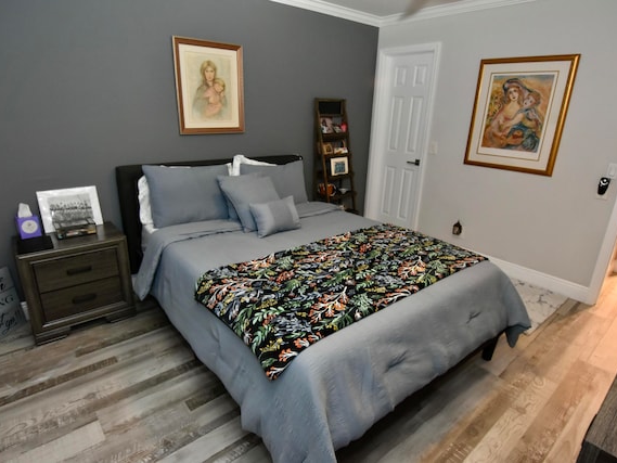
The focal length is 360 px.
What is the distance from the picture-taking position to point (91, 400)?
1852 millimetres

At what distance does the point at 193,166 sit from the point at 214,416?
187cm

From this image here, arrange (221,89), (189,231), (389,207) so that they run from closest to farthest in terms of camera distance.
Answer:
(189,231) → (221,89) → (389,207)

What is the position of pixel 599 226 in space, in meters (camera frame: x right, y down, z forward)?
(2.28, -0.04, 2.86)

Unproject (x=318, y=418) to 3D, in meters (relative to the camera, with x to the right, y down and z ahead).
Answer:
(0.03, 0.65, 1.26)

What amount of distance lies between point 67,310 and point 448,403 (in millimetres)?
2360

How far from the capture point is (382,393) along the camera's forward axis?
58.7 inches

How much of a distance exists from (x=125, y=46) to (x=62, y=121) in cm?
69

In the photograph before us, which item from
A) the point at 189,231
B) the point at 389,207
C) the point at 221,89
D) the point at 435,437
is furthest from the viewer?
the point at 389,207

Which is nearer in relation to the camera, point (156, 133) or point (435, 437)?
point (435, 437)

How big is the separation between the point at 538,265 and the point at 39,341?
3903 mm

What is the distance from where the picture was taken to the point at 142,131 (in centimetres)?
272

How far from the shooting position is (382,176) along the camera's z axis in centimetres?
439

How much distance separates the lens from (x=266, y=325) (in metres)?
1.46

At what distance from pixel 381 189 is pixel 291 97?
5.32 ft

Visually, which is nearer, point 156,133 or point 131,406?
point 131,406

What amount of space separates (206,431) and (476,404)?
4.59ft

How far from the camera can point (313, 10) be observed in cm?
336

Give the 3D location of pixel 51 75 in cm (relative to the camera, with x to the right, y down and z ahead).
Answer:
(-165, -100, 228)

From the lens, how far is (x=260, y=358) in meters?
1.38

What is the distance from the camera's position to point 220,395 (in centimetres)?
192

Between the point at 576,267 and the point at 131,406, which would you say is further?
the point at 576,267

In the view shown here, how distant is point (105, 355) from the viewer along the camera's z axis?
2181 millimetres
